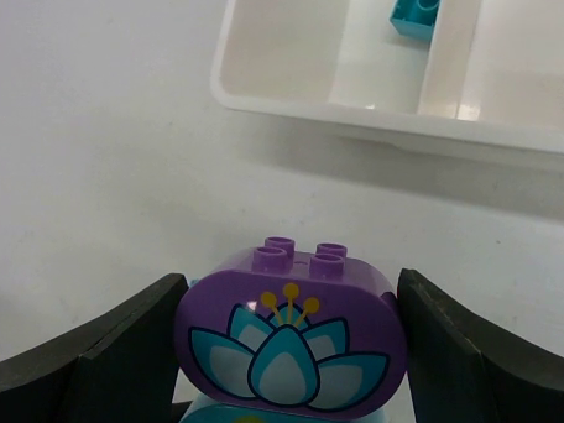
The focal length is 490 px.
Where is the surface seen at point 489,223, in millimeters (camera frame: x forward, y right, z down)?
(245, 106, 6)

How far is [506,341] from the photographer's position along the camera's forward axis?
86 mm

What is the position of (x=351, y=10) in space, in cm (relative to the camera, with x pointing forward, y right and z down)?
(28.9, 4.2, -11.9)

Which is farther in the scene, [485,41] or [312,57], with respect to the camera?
[312,57]

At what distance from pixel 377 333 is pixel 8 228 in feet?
1.39

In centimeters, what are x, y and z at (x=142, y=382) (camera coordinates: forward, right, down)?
(10.9, -3.1, 3.8)

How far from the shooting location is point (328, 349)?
12.1 centimetres

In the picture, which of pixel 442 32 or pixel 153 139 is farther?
pixel 153 139

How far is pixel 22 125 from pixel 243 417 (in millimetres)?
410

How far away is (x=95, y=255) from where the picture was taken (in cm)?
38.7

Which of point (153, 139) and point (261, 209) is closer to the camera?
point (261, 209)

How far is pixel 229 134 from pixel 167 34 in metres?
0.10

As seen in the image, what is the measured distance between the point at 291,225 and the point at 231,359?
18.0 centimetres

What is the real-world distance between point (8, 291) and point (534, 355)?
1.513 ft

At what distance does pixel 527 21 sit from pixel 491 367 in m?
0.22

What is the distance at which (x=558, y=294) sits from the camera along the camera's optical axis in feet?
0.74

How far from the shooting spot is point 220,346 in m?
0.13

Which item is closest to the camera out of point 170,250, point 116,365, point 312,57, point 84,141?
point 116,365

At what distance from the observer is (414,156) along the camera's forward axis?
26.7cm

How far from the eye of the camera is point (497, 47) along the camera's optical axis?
0.24 meters

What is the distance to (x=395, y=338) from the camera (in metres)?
0.12

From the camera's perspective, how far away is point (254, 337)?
12.4cm

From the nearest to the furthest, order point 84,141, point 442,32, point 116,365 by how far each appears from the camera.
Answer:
point 116,365 < point 442,32 < point 84,141
